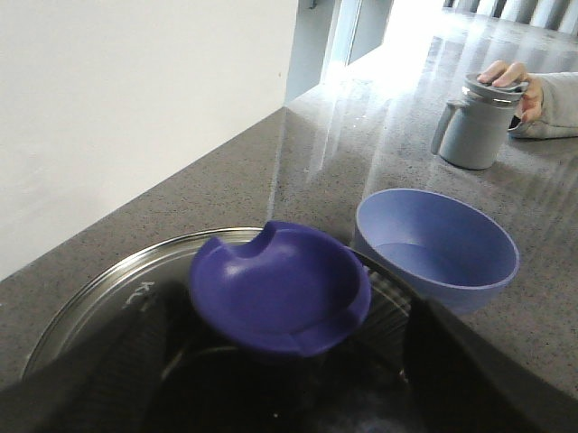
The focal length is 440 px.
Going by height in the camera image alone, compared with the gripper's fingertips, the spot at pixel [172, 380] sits lower.
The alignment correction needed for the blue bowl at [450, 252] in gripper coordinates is 17.5 centimetres to the right and 14.7 centimetres down.
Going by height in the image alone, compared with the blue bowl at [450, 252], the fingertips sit lower.
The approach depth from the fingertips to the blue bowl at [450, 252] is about 32.4 centimetres.
